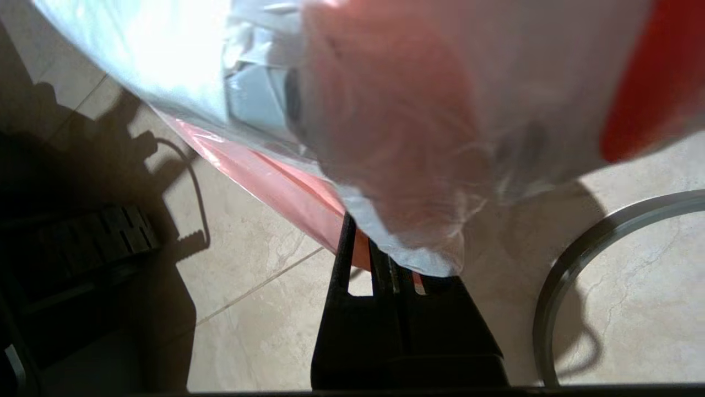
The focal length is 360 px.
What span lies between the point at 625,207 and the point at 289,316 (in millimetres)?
327

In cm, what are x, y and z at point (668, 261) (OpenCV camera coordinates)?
(24.3, 4.8, 27.3)

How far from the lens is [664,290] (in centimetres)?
27.7

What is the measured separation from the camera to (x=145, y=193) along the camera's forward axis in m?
0.427

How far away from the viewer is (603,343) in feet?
0.969

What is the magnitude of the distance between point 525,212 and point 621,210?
6.9 cm

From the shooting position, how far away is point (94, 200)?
45.3 cm

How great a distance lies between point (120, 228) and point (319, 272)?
0.201 m

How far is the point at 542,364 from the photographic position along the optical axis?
1.027 ft

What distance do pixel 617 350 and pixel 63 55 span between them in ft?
2.186

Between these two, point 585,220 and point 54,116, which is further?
point 54,116

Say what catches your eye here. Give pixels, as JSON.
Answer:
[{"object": "ring", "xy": [579, 258]}]

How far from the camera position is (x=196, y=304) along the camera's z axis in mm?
426

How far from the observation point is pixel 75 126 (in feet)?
1.462

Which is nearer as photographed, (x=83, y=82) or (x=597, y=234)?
(x=597, y=234)

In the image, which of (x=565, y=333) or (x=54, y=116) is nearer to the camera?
(x=565, y=333)

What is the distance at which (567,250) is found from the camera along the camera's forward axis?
294mm

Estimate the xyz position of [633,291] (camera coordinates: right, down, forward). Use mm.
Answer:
(225, 74, 283)
